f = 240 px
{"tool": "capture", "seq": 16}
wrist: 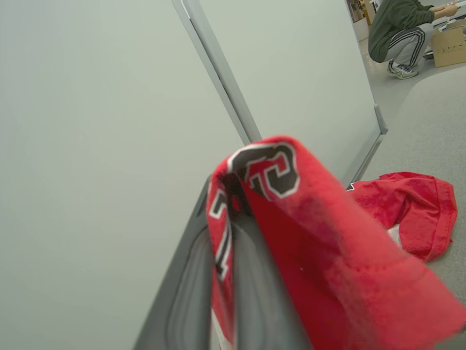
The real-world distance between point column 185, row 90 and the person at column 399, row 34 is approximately 220 centimeters.
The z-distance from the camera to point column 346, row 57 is 109 centimeters.
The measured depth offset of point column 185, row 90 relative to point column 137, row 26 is 9 centimeters.
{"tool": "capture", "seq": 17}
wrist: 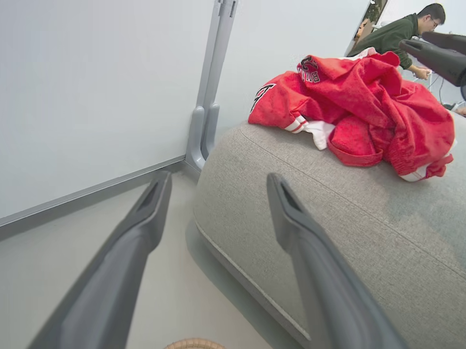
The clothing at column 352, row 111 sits 34 centimeters from the camera.
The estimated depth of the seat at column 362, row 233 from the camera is 29 centimeters.
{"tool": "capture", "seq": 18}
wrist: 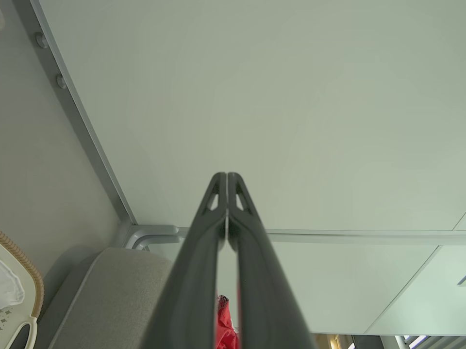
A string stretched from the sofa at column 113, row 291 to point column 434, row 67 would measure 86 centimeters.
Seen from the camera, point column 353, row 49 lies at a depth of 48 centimeters.
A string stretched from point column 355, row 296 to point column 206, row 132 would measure 106 centimeters.
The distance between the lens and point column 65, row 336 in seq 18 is 46 centimeters.
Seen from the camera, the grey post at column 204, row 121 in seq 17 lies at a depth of 71 centimeters.
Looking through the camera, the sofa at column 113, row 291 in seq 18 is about 54 centimeters away.
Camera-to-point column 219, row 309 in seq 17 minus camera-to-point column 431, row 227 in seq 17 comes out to 19 centimeters.
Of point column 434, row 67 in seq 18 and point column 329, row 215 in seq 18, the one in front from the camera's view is point column 434, row 67 in seq 18.
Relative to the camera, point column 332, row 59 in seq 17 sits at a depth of 36 centimeters.
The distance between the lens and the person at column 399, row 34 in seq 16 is 190 centimeters.
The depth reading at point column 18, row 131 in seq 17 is 35 centimeters.
